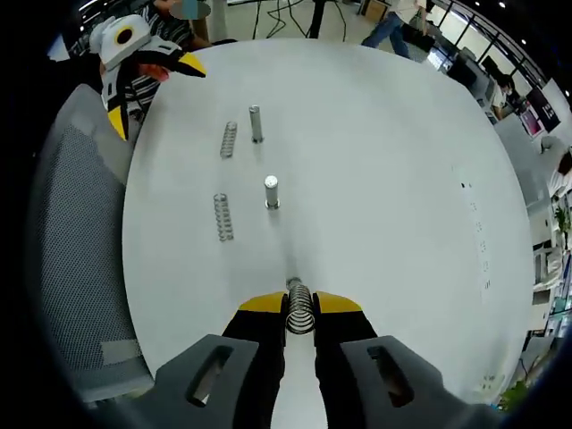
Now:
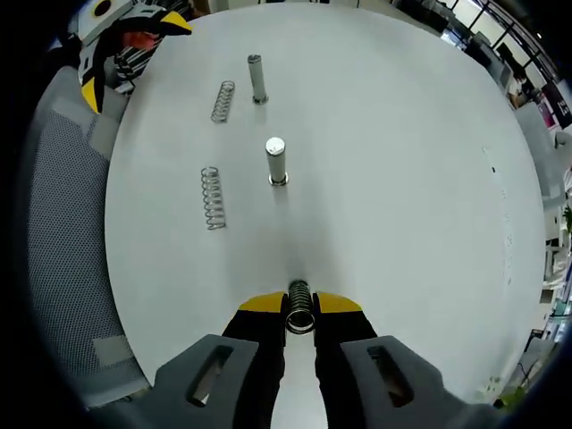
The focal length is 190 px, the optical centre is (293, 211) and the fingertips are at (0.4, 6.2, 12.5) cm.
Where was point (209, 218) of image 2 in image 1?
[220, 232]
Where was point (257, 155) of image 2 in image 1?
[256, 186]
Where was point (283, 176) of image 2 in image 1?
[276, 201]
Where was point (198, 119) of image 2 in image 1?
[207, 152]
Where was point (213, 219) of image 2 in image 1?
[224, 233]
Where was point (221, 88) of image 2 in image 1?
[226, 128]
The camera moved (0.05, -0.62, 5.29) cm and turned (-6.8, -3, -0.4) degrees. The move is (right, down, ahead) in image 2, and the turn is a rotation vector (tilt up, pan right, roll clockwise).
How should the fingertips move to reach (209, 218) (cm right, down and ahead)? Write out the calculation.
Match in image 1: (220, 232)
Lens distortion: small
Without the rotation = (220, 232) rotated by (6.8, 3, 0.4) degrees = (232, 209)
Parallax in x = 232 − 209 = 23 px
Pixels from centre = 232 − 293 = -61 px
Depth = (focal length × move right − pixels from centre × move ahead) ÷ parallax = (190 × 0.05 − (-61) × 5.29) ÷ 23 = (9.5 − (-322.69)) ÷ 23 = 332.19 ÷ 23 = 14.4 cm
Right of the camera ≈ -6.8 cm
Down from the camera ≈ 0.6 cm
Offset = (right, down, depth) − fingertips = (-6.8, 0.6, 14.4) − (0.4, 6.2, 12.5) = (-7.2, -5.6, 1.9) cm
If I closed now, would that point be between the fingertips? no
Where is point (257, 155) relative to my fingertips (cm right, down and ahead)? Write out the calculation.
Match in image 1: (256, 186)
Lens distortion: small
Without the rotation = (256, 186) rotated by (6.8, 3, 0.4) degrees = (266, 163)
Parallax in x = 266 − 257 = 9 px, too small to triangulate
Estimated depth ≈ 15.9 cm
Right of the camera ≈ -3.1 cm
Down from the camera ≈ -4.9 cm
Offset = (right, down, depth) − fingertips = (-3.1, -4.9, 15.9) − (0.4, 6.2, 12.5) = (-3.5, -11.1, 3.4) cm
If I closed now, would that point be between the fingertips? no
